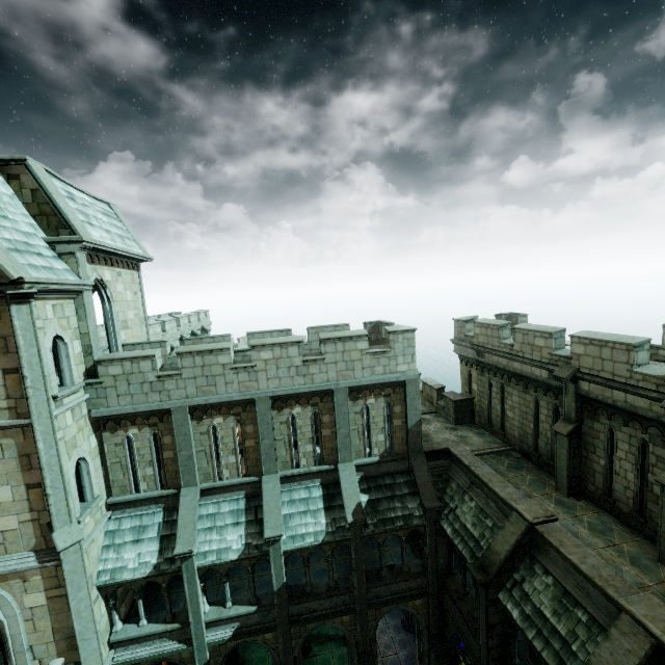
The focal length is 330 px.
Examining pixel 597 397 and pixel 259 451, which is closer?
pixel 597 397

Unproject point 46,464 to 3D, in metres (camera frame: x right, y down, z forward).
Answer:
(-8.78, 4.06, 10.20)

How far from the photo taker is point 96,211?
49.4 ft

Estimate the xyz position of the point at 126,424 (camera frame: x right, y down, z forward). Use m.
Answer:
(-8.03, 3.58, 12.94)

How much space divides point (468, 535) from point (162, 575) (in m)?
11.4

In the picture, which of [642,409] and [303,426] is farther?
[303,426]

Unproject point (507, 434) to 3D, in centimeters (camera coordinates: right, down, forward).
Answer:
(852, 498, 1619)

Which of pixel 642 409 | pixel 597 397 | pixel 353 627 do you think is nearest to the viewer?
pixel 642 409

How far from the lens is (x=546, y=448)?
13797 mm

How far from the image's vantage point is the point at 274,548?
42.1 ft

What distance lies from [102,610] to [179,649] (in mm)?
3262

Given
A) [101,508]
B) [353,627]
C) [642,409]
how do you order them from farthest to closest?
1. [353,627]
2. [101,508]
3. [642,409]

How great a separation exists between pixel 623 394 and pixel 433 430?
955cm

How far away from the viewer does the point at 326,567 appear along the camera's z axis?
1591 centimetres

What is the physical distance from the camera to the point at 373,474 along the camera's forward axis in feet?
48.5

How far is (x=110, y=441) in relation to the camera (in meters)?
12.9

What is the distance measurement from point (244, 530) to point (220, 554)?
1.12 metres

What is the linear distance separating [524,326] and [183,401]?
1438 cm

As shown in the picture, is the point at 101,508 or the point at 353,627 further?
the point at 353,627

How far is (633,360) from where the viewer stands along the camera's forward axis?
982cm

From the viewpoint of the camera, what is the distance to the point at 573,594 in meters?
8.80

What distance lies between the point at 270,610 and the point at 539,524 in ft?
35.1

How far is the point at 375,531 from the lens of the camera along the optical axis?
13531 millimetres
